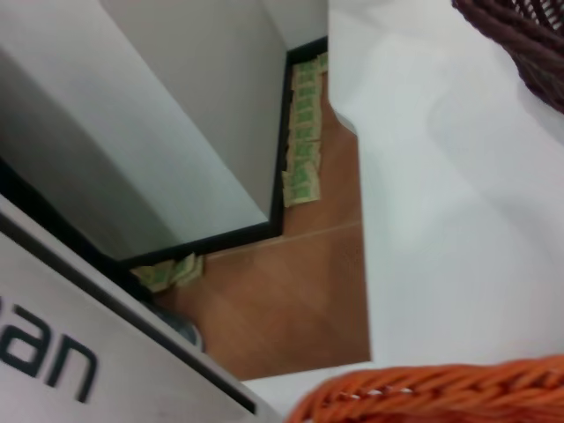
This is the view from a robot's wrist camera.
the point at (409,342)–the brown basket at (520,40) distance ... 16.4cm.
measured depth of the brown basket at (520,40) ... 26.1cm.
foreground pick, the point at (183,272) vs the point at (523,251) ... The point at (523,251).
